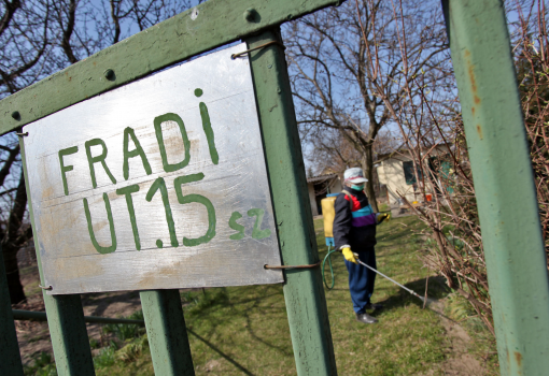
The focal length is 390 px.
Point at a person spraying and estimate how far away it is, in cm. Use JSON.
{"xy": [357, 241], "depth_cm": 423.4}
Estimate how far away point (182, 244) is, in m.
1.749
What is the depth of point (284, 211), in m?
1.616
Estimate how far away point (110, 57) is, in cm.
185.7
